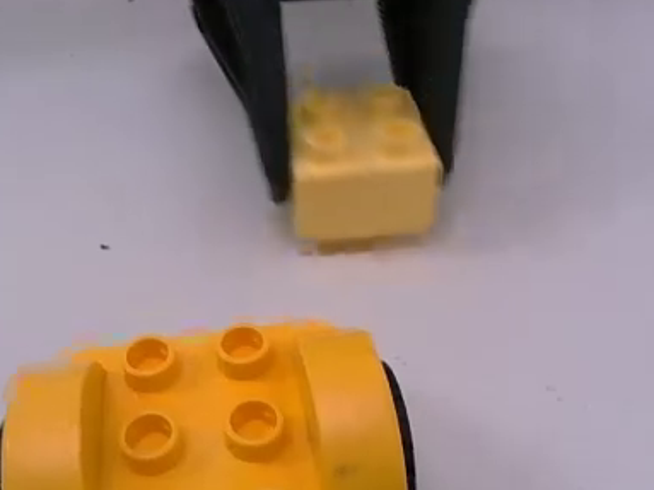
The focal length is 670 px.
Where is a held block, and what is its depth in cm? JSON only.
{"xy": [366, 175], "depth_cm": 14.9}
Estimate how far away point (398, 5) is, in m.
0.184
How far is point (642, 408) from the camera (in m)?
0.127
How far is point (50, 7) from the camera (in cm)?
29.7
